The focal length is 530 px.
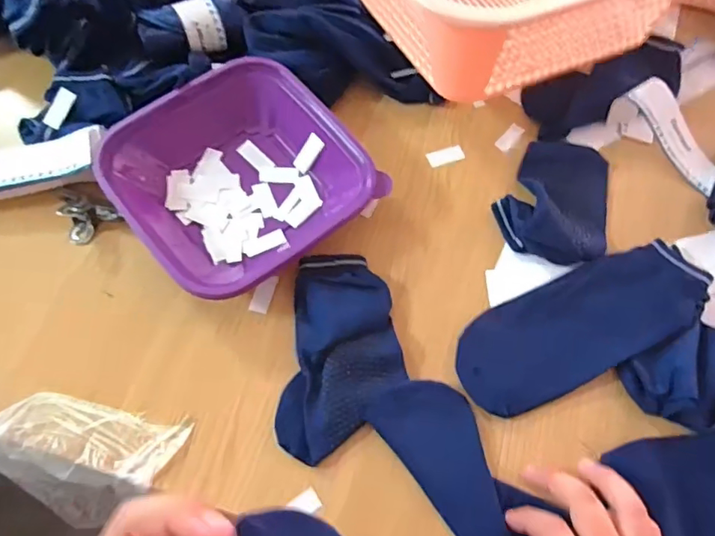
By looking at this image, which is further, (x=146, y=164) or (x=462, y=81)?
(x=146, y=164)

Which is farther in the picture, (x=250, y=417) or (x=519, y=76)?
(x=519, y=76)

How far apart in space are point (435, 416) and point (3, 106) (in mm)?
508

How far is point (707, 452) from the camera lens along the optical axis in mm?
364

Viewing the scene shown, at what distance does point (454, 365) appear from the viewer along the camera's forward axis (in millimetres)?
409

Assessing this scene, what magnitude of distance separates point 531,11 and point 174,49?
1.019ft

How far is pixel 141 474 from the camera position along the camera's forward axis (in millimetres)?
390

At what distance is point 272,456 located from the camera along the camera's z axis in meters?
0.389

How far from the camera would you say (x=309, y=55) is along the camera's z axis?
0.529m

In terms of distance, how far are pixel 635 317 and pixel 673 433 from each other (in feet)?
0.305

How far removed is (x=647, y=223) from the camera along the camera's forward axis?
0.466m

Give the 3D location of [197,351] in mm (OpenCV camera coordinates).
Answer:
(-126, 69, 439)

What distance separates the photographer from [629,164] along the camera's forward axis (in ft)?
1.612

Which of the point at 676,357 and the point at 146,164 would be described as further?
the point at 146,164

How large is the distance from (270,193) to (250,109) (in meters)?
0.082

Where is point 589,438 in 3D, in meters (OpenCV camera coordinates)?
(0.179, 0.131, 0.384)

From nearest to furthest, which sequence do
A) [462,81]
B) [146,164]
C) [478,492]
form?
[478,492] < [462,81] < [146,164]

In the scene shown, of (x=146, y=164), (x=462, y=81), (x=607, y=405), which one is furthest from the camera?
(x=146, y=164)

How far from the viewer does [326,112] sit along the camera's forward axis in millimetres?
487

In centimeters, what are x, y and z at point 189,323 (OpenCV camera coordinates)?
(-13.5, 4.8, 44.9)

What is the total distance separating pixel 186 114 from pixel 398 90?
19.6cm

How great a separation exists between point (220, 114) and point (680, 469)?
0.481 meters

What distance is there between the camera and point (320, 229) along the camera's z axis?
1.529 ft
